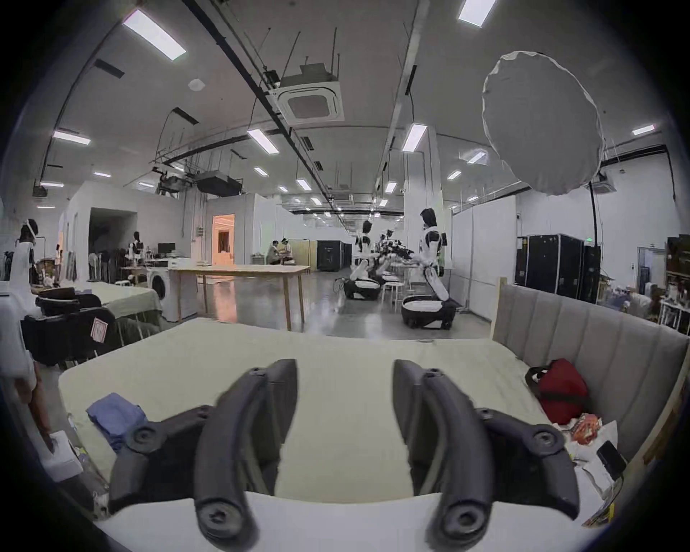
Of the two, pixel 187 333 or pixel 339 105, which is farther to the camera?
pixel 339 105

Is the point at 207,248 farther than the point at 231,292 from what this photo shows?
Yes

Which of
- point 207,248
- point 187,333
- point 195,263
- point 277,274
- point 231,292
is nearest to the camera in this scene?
point 187,333

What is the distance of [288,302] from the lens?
198.1 centimetres

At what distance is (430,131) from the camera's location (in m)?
5.06

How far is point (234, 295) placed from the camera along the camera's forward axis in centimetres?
414.4

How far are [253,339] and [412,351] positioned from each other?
32.93 inches

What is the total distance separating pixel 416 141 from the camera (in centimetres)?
357.6

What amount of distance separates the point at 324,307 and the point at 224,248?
594.7 cm

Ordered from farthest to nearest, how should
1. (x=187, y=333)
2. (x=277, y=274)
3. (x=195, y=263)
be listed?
(x=195, y=263) → (x=277, y=274) → (x=187, y=333)

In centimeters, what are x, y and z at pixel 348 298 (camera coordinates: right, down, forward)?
(7.4, 43.7, 401.3)

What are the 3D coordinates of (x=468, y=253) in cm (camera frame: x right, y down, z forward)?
(208.4, -39.0, 301.9)

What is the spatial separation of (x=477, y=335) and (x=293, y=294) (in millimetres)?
3791

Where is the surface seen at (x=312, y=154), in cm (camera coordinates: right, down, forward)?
(-133.5, -494.9, 726.4)

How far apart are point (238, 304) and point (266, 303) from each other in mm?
553

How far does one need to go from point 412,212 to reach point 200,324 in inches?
227.02

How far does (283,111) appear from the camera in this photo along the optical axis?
8.156 feet

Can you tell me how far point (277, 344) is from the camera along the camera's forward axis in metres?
0.98

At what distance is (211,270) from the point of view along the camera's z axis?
1902mm

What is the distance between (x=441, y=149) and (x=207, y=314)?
27.101 ft

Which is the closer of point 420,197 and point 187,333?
point 187,333

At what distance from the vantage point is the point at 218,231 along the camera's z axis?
7.02 m

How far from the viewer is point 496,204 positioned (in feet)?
7.32
